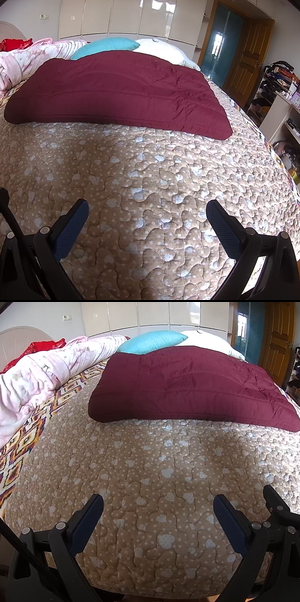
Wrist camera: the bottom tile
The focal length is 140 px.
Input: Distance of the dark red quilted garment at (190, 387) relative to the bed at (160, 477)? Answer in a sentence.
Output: The real-world distance between the bed at (160, 477) and the dark red quilted garment at (190, 387) is approximately 6.3 inches.
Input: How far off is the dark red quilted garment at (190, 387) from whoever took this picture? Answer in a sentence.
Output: The dark red quilted garment at (190, 387) appears at a camera distance of 8.7 inches.
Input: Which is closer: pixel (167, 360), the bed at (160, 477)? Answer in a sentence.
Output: In this photo, of pixel (167, 360) and the bed at (160, 477), the one closer to the camera is the bed at (160, 477).
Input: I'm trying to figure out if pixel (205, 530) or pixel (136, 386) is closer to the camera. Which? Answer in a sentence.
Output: When pixel (205, 530) and pixel (136, 386) are compared by distance to the camera, the closer is pixel (205, 530).
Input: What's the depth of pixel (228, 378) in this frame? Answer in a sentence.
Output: The distance from the camera to pixel (228, 378) is 9.0 inches.
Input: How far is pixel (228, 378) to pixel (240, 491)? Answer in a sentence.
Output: The distance of pixel (228, 378) from pixel (240, 491) is about 8.7 inches.
